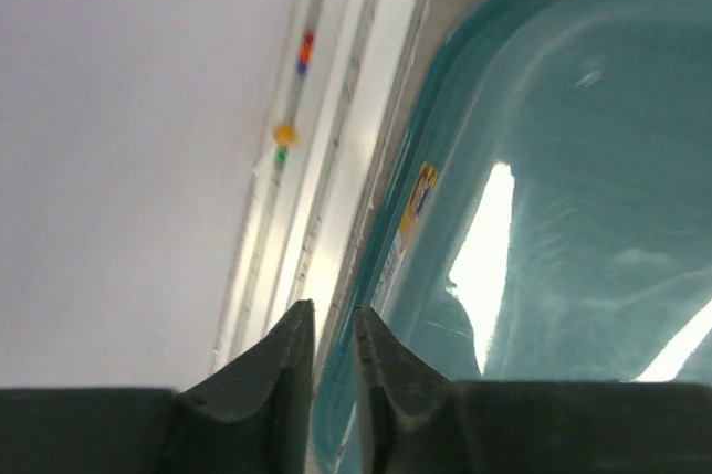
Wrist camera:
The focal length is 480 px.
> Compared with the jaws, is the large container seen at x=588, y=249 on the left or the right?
right
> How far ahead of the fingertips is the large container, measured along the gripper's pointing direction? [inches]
~3.8 inches
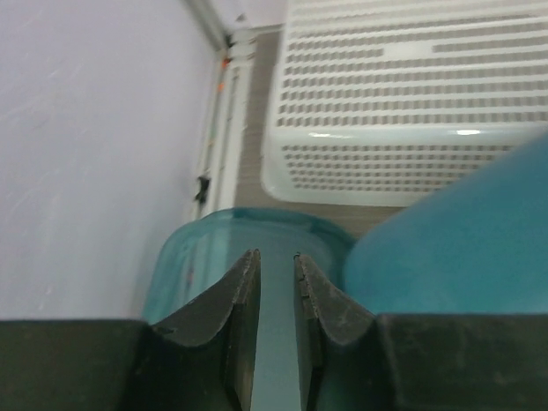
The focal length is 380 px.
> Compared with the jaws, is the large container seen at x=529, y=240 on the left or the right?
right
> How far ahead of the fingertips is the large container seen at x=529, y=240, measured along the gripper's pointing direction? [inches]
~1.5 inches
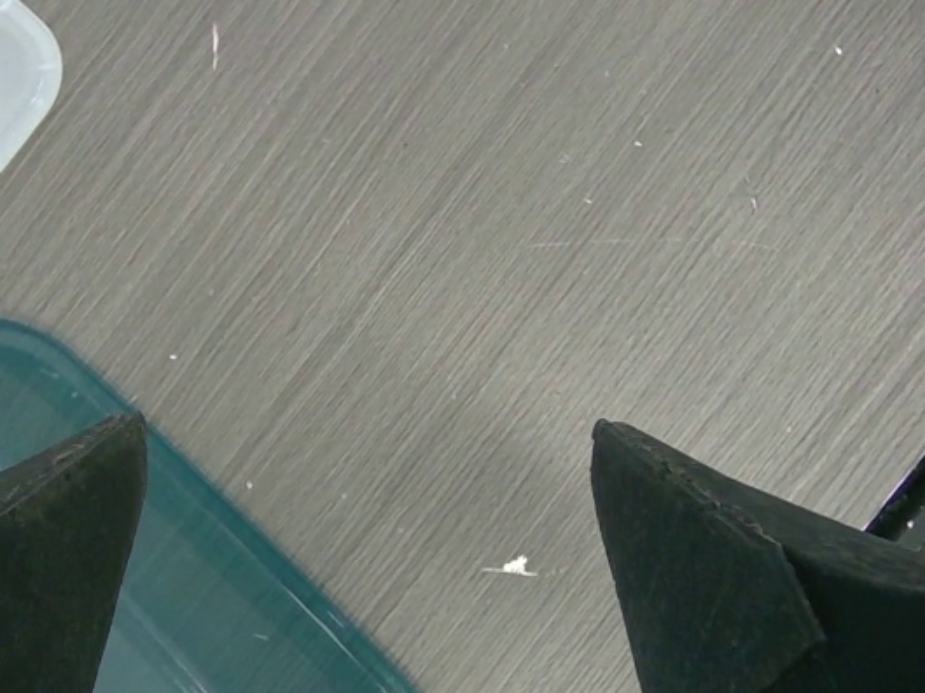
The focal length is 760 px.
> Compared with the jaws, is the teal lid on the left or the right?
left
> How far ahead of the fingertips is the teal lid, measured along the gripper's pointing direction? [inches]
~0.9 inches
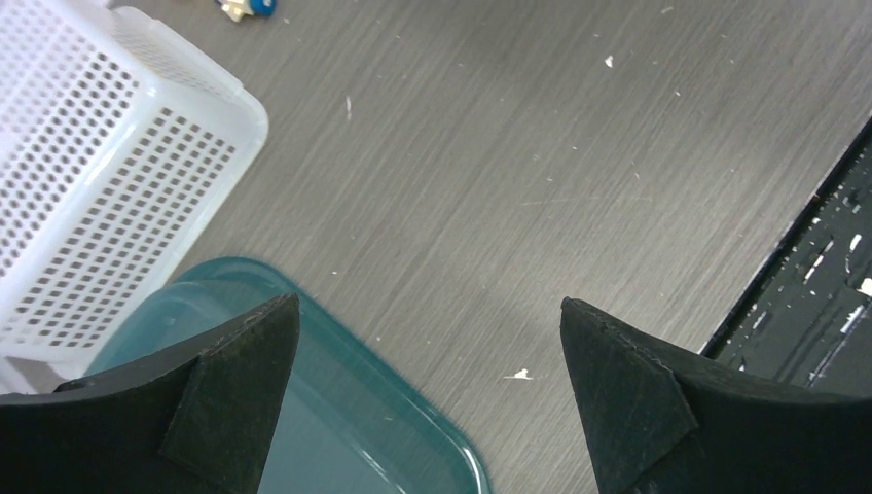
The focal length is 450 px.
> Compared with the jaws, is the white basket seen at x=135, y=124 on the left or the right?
left
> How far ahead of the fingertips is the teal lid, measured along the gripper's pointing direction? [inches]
~2.3 inches
